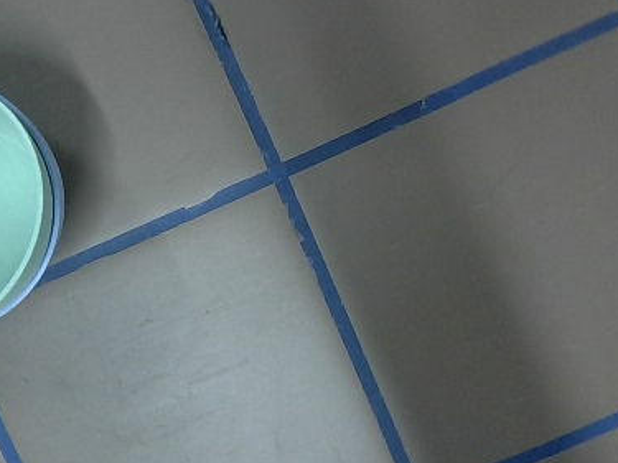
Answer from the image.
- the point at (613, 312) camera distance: 49.6 cm
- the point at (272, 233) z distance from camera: 48.2 cm
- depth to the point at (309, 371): 49.2 cm
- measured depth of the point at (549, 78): 47.8 cm
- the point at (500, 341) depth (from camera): 49.5 cm
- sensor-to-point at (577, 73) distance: 47.9 cm
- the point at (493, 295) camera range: 49.2 cm
